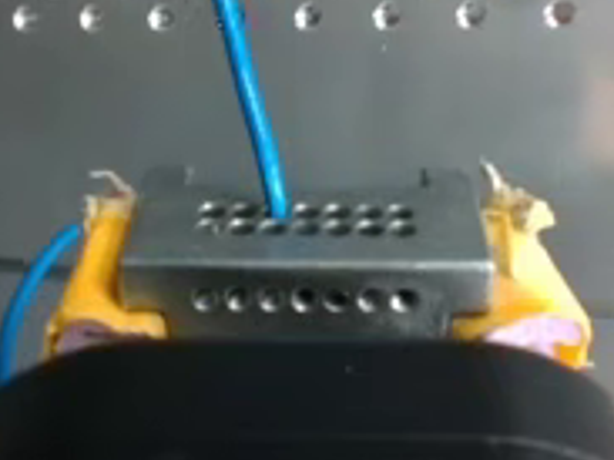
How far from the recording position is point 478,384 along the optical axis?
0.280 ft

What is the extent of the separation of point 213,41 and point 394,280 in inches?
6.41

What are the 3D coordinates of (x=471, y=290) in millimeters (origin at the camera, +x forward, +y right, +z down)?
(117, 19, 7)

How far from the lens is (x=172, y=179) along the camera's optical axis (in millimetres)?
132

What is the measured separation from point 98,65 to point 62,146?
0.026m

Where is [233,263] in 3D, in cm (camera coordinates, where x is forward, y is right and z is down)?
(11.6, -0.8, 0.4)

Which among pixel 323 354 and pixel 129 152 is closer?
pixel 323 354

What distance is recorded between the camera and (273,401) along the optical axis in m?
0.084

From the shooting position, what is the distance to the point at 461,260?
0.379ft

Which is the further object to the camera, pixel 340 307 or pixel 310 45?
pixel 310 45

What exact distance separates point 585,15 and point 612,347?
0.269 feet

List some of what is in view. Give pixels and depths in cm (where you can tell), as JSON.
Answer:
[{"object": "grey metal connector", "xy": [307, 246], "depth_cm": 11.8}, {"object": "blue cable", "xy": [239, 48]}]

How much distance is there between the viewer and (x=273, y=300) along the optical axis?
4.67 inches

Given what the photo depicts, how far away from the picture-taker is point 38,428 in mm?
81

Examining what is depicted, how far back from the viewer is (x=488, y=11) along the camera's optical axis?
0.242 meters

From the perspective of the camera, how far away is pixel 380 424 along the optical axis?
81 millimetres

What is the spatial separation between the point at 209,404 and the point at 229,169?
192 millimetres

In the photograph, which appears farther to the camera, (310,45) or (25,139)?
(25,139)
